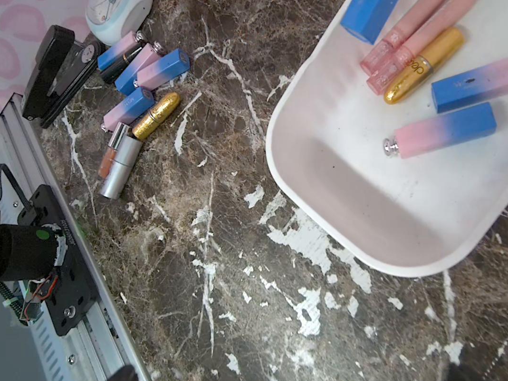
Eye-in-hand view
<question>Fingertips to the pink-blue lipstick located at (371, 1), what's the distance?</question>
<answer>201 millimeters.</answer>
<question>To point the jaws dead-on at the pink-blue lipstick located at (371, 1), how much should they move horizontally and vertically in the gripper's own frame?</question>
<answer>Right: 51 millimeters, then up: 87 millimeters.</answer>
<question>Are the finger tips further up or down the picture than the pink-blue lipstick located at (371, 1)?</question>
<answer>Down.</answer>
